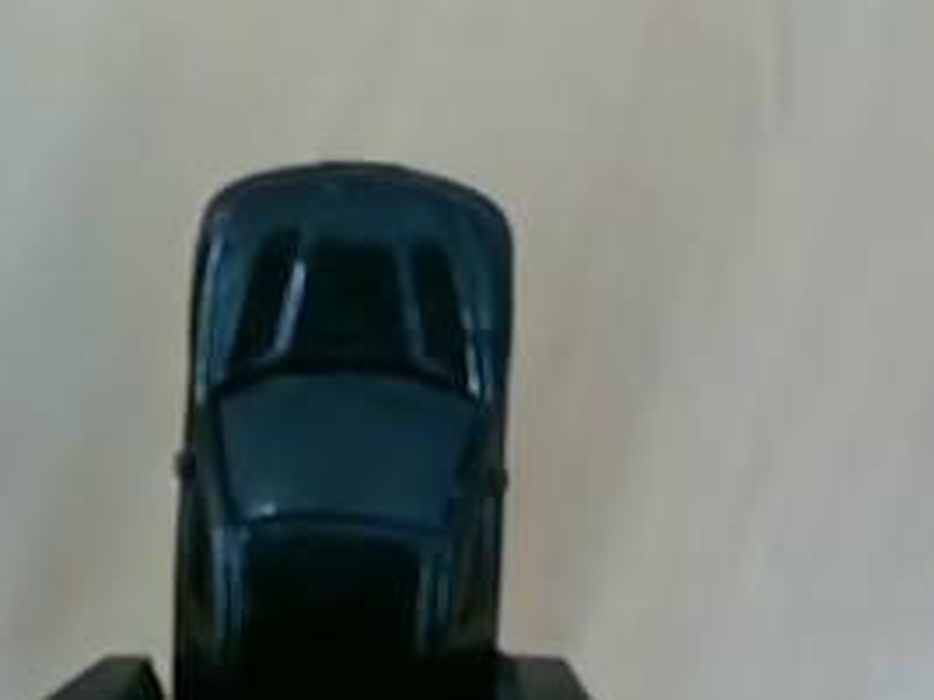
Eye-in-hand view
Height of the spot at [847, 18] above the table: 0.00 m.
